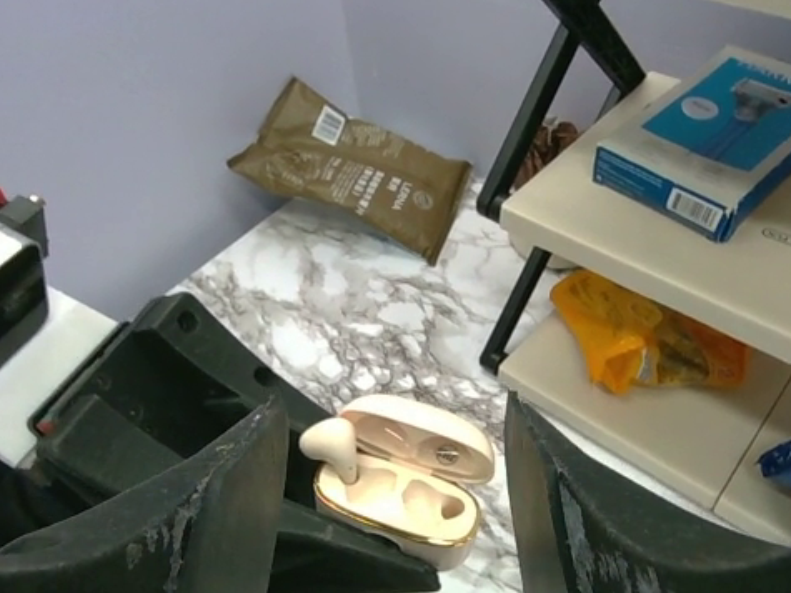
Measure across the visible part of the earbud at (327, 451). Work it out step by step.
Physical size ≈ 1.8 cm
Edge pixels: (302, 451), (357, 451)
Size in the image = 357 - 302 = 55 px
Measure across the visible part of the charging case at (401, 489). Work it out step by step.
Physical size ≈ 4.2 cm
Edge pixels: (383, 535), (434, 407)
Size in the image = √((434 - 383)² + (535 - 407)²) = 138 px
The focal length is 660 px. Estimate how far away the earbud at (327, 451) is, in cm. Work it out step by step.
Depth = focal length × physical size / size in the image = 660 × 1.8 / 55 = 21.6 cm
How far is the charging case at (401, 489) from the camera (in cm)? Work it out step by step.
Depth = focal length × physical size / size in the image = 660 × 4.2 / 138 = 20.1 cm
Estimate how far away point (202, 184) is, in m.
0.821
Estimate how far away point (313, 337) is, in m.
0.737
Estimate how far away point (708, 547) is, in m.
0.068
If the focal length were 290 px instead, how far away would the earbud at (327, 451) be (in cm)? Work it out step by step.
Depth = focal length × physical size / size in the image = 290 × 1.8 / 55 = 9.5 cm
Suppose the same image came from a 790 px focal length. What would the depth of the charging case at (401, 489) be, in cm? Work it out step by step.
Depth = focal length × physical size / size in the image = 790 × 4.2 / 138 = 24.0 cm
